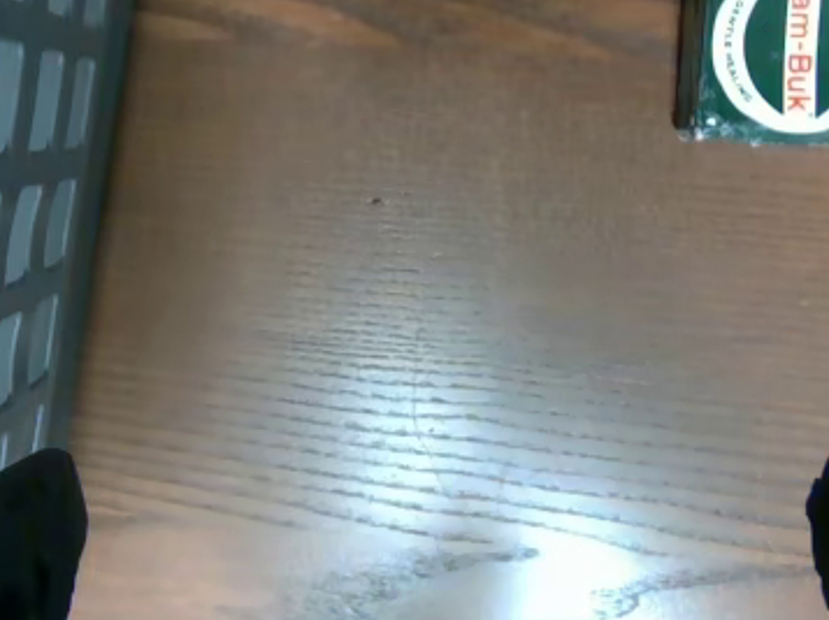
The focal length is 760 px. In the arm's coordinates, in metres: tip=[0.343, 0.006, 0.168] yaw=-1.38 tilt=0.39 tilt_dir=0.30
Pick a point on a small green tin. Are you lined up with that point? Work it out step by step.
Small green tin: at (793, 26)
Going straight down, the gripper lands at: (458, 289)
Offset right in the picture ≈ 0.104 m
Offset up in the picture ≈ 0.088 m
Picture right, in the arm's axes = (cos(yaw), sin(yaw)) = (cos(-1.38), sin(-1.38)) = (0.190, -0.982)
Picture up, in the arm's axes = (-sin(yaw), cos(yaw)) = (0.982, 0.190)
Move = offset right × picture right + offset up × picture up = 0.104 × (0.190, -0.982) + 0.088 × (0.982, 0.190) = (0.106, -0.085) m
New position = tip + move = (0.343, 0.006) + (0.106, -0.085) = (0.449, -0.079) m
Length of the move = √(0.106² + (-0.085)²) = 0.136 m
Lined up (within 0.02 m)? 0.136 ≥ 0.02, so no
